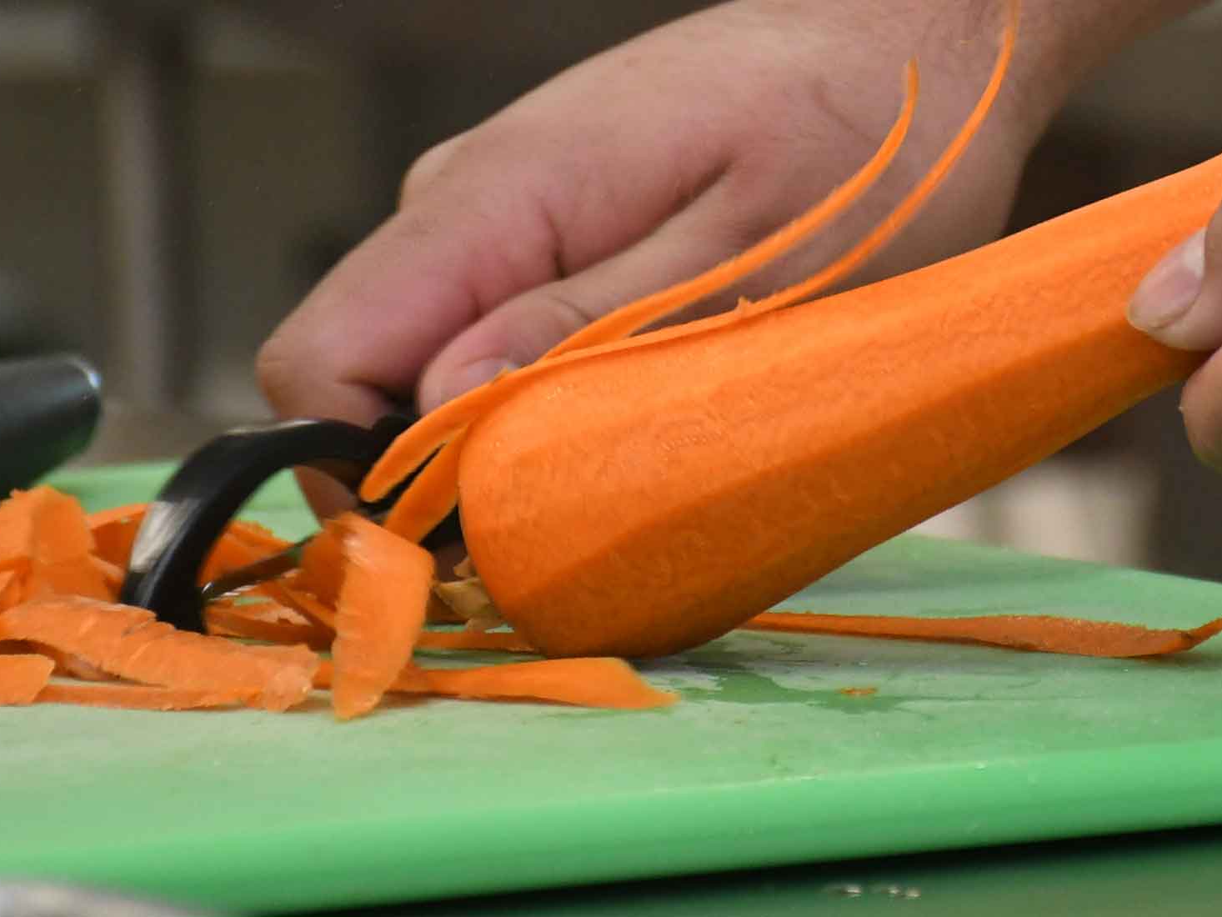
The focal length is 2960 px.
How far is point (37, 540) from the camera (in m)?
0.542
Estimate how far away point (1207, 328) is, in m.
0.501
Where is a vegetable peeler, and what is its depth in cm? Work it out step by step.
Pixel: (222, 501)
Edges: (122, 585), (409, 417)
Apparent size = √((409 - 122)² + (585 - 417)²) = 333 px
True size ≈ 6.0 cm
Distance from the camera = focal length × true size / apparent size = 2960 × 6.0 / 333 = 53.3 cm
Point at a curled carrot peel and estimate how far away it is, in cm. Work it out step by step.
Pixel: (639, 313)
Edges: (359, 493), (916, 105)
Apparent size = √((916 - 359)² + (493 - 105)²) = 679 px
True size ≈ 12.5 cm
Distance from the camera = focal length × true size / apparent size = 2960 × 12.5 / 679 = 54.5 cm
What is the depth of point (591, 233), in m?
0.713
